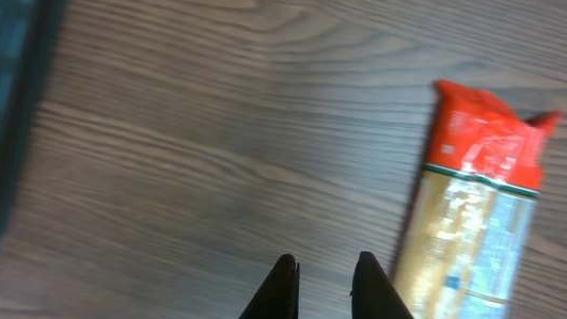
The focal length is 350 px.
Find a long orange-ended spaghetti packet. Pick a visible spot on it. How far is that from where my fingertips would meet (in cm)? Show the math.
Where the fingertips would meet: at (316, 271), depth ≈ 9.5 cm
Long orange-ended spaghetti packet: at (482, 176), depth ≈ 24.2 cm
Ahead = object depth - fingertip depth = 24.2 - 9.5 = 14.7 cm
Right of the fingertips ≈ 11.4 cm
Down from the fingertips ≈ -1.5 cm
Distance = √(ahead² + right² + down²) = √(14.7² + 11.4² + (-1.5)²) = 18.7 cm
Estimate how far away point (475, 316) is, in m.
0.25
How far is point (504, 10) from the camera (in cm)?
27.5
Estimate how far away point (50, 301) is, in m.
0.28
